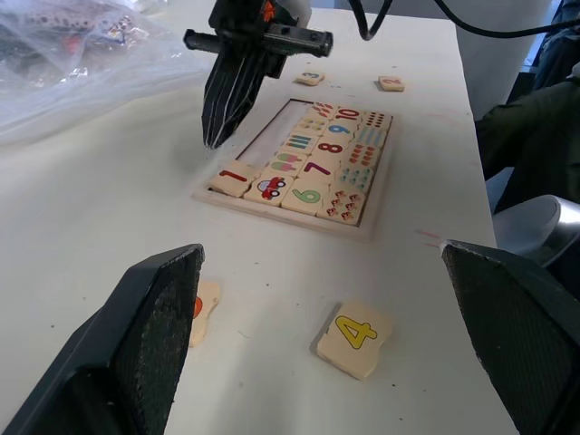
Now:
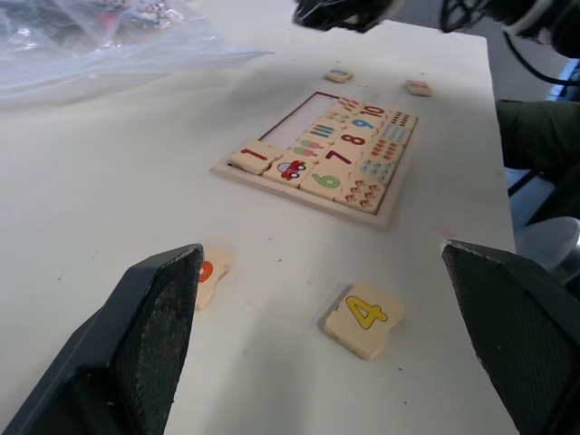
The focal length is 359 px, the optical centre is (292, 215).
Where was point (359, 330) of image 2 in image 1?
[350, 350]
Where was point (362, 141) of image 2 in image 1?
[340, 149]
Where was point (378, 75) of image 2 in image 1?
[350, 74]
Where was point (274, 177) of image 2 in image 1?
[255, 197]
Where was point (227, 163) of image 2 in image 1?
[207, 188]
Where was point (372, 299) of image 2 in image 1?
[360, 316]
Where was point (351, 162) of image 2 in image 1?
[330, 173]
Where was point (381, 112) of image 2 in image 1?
[356, 115]
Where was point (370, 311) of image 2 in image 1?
[359, 329]
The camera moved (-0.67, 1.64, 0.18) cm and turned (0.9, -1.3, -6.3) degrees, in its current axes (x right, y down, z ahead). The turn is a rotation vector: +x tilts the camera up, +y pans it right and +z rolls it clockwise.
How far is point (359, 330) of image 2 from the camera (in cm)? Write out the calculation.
In image 1: (350, 350)
Lens distortion: small
Corrected for the turn = (350, 350) rotated by (-0.9, 1.3, 6.3) degrees = (343, 363)
Shift in y = 363 − 330 = 33 px
Pixels from centre = 363 − 215 = 148 px
Depth = (focal length × move down − pixels from centre × move ahead) / shift = (359 × 1.64 − 148 × 0.18) / 33 = (588.76 − 26.64) / 33 = 562.12 / 33 = 17.0 cm
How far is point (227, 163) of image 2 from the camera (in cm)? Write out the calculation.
In image 1: (207, 188)
Lens distortion: small
Corrected for the turn = (207, 188) rotated by (-0.9, 1.3, 6.3) degrees = (219, 185)
Shift in y = 185 − 163 = 22 px
Pixels from centre = 185 − 215 = -30 px
Depth = (focal length × move down − pixels from centre × move ahead) / shift = (359 × 1.64 − (-30) × 0.18) / 22 = (588.76 − (-5.4)) / 22 = 594.16 / 22 = 27.0 cm
